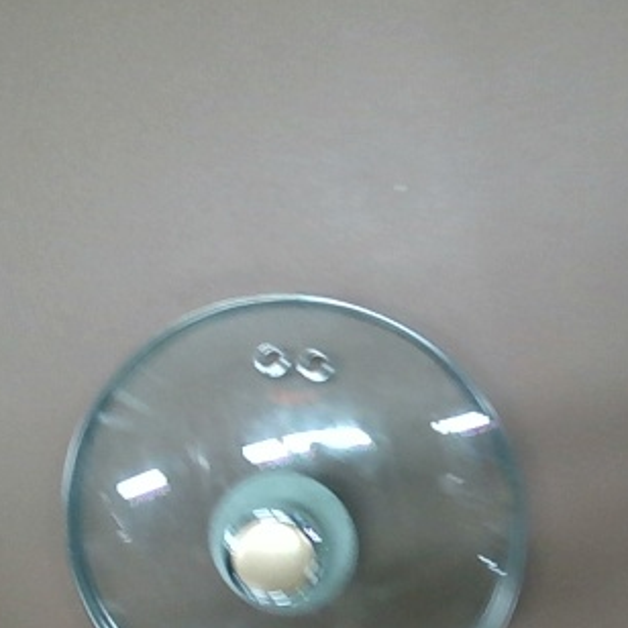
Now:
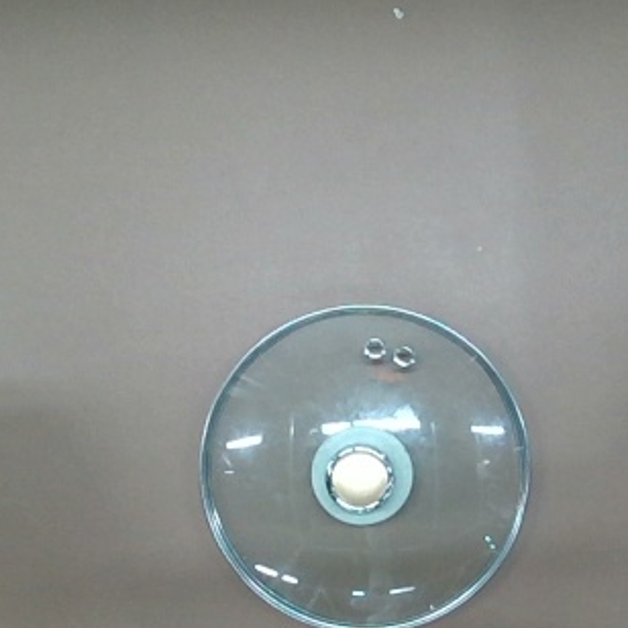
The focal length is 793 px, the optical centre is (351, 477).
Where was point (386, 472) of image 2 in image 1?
[309, 538]
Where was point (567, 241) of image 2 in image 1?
[525, 154]
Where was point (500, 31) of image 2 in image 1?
out of view
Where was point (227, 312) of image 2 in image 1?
[61, 339]
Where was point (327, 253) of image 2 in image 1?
[182, 231]
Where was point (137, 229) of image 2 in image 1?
out of view
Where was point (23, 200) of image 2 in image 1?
out of view
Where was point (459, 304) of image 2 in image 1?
[383, 273]
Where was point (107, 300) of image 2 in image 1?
out of view
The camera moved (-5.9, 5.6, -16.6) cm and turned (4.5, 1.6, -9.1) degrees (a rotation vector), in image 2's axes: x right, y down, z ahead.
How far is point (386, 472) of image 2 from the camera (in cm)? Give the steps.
In image 1: (309, 538)
Lens distortion: small
With the camera's turn undone = (309, 538) rotated by (-4.5, -1.6, 9.1) degrees = (272, 592)
Shift in y = 592 − 472 = 120 px
Pixels from centre = 592 − 477 = 115 px
Depth = (focal length × move down − pixels from centre × move ahead) / shift = (793 × 5.6 − 115 × (-16.6)) / 120 = (4440.8 − (-1909)) / 120 = 6349.8 / 120 = 52.9 cm
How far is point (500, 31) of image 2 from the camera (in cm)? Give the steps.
In image 1: out of view, so can't triangulate
Estimated depth ≈ 53.9 cm
